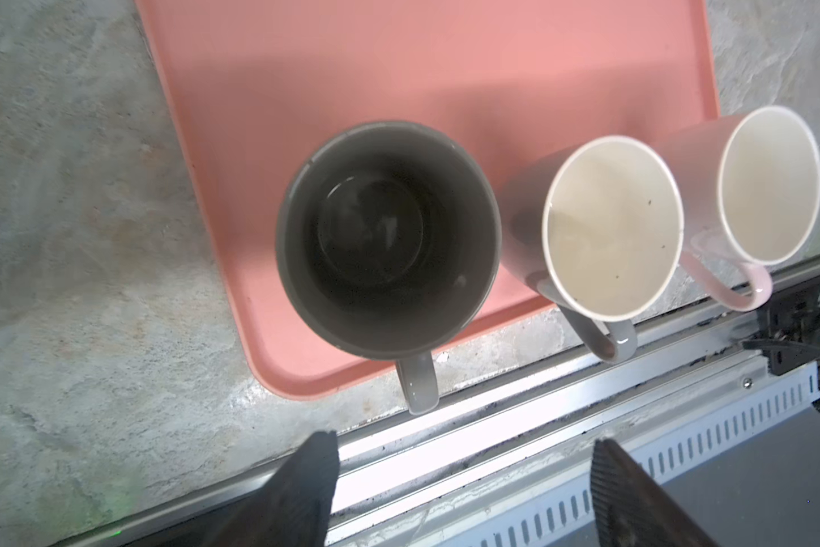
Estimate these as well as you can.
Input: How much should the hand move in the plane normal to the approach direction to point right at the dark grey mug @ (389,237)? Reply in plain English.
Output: To line the gripper up with the dark grey mug @ (389,237) in its own frame, it should move 4.5cm left and 2.5cm down.
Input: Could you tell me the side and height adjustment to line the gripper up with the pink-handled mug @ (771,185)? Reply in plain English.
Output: Relative to where the gripper currently aims, the pink-handled mug @ (771,185) lies 20.1cm right and 0.3cm up.
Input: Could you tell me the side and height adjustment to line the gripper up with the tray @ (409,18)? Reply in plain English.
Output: Relative to where the gripper currently aims, the tray @ (409,18) lies 3.3cm left and 9.3cm up.
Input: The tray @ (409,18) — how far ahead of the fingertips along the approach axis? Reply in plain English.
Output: Ignoring sideways offset, the tray @ (409,18) is ahead of the fingertips along the gripper's axis by 22.1cm.
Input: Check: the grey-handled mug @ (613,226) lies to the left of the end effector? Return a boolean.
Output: False
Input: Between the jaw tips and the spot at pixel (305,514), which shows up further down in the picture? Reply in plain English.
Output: The spot at pixel (305,514) is further down in the picture.
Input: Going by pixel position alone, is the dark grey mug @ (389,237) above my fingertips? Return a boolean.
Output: True.
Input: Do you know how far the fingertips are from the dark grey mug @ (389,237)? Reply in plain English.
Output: The Euclidean distance from the gripper fingertips to the dark grey mug @ (389,237) is 16.5cm.
